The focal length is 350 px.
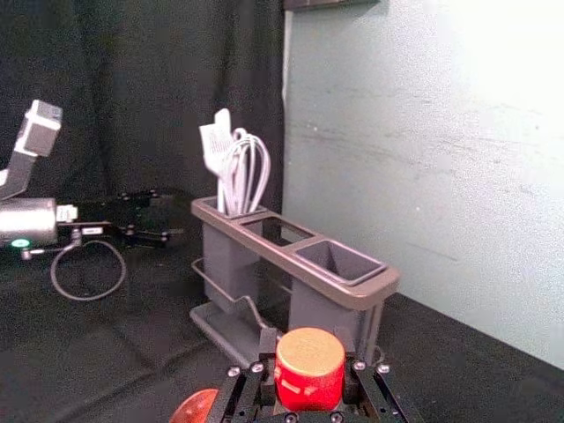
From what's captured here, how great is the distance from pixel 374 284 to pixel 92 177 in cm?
77.4

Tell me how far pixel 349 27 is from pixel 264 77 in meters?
0.25

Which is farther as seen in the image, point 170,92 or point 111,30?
point 170,92

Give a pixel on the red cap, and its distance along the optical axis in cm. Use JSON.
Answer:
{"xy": [308, 365], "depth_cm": 12.4}

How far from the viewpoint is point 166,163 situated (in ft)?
3.04

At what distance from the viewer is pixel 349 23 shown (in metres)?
0.81

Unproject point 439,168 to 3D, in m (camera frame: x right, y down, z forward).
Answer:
(0.336, -0.093, 0.736)

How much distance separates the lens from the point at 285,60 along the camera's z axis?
37.53 inches

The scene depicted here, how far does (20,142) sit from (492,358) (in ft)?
1.87

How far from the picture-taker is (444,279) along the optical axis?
0.78 meters

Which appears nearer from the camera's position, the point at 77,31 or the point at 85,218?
the point at 85,218

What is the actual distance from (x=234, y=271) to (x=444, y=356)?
0.891 ft

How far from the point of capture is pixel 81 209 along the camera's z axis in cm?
44.2

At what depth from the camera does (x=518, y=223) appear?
656mm

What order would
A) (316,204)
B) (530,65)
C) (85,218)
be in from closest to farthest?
(85,218) < (530,65) < (316,204)

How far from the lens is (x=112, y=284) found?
0.51m

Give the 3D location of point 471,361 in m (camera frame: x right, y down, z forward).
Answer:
(0.225, 0.177, 0.408)

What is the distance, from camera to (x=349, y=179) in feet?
2.96
